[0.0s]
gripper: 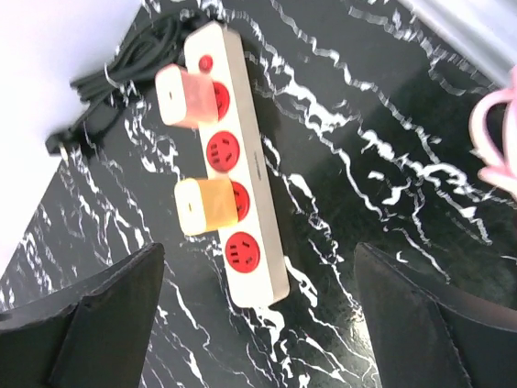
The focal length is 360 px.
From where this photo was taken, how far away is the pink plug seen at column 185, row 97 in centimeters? 28.1 centimeters.
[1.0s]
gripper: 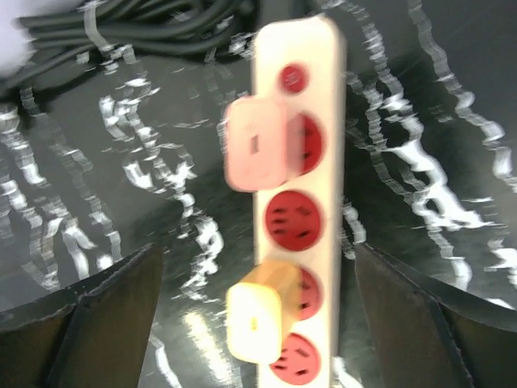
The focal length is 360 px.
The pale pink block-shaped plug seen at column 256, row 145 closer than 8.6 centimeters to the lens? No.
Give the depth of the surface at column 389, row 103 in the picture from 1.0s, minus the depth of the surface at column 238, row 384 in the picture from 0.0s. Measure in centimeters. -14.7 centimeters.
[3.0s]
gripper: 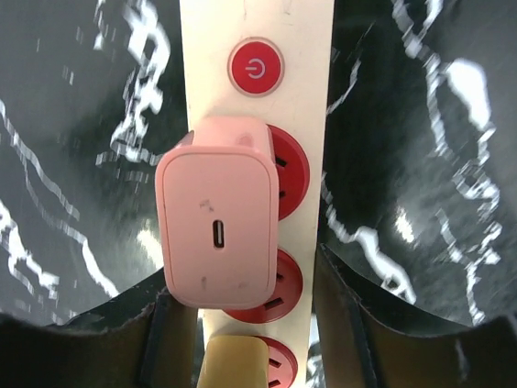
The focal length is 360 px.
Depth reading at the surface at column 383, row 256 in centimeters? 16.0 centimeters.
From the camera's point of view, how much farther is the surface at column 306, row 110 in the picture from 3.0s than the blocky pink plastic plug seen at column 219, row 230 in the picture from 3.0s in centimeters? 2.2 centimeters.
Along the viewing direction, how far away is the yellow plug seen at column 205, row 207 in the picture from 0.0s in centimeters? 27.8 centimeters.
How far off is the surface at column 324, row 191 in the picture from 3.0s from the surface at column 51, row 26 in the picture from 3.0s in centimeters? 13.6 centimeters.
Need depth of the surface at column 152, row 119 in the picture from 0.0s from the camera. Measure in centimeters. 40.9 centimeters.
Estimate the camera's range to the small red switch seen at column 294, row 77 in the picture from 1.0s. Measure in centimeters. 19.9 centimeters.
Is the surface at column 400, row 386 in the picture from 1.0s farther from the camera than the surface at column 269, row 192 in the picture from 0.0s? No.
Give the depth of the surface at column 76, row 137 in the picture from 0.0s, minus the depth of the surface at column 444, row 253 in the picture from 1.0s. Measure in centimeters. 26.6 centimeters.
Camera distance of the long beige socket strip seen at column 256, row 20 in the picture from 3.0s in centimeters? 10.3 centimeters.
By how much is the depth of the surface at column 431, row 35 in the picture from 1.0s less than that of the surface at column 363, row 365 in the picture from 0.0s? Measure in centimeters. 8.6 centimeters.
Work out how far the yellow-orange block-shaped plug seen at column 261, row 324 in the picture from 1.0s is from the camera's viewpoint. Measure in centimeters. 17.9 centimeters.
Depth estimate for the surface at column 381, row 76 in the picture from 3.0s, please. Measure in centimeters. 13.4 centimeters.
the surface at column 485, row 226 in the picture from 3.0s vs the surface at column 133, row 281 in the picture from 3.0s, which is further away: The surface at column 133, row 281 in the picture from 3.0s.
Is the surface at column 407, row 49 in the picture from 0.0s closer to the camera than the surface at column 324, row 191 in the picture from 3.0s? No.
